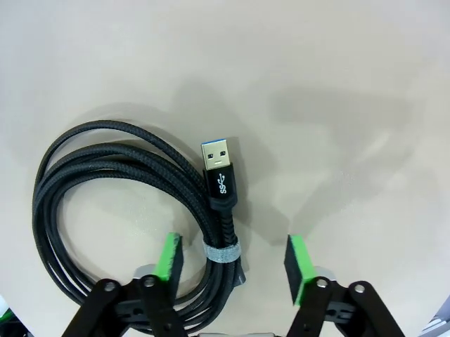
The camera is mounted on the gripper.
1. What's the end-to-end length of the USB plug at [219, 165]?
35 millimeters.
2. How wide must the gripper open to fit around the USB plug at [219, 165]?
14 millimeters.
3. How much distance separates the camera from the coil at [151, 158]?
118 millimeters.
